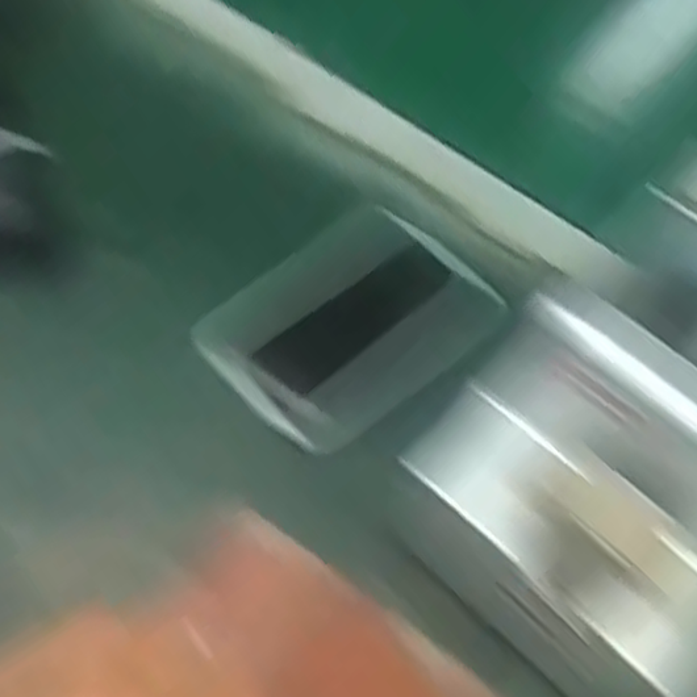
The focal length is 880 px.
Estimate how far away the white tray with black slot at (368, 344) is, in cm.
48.0
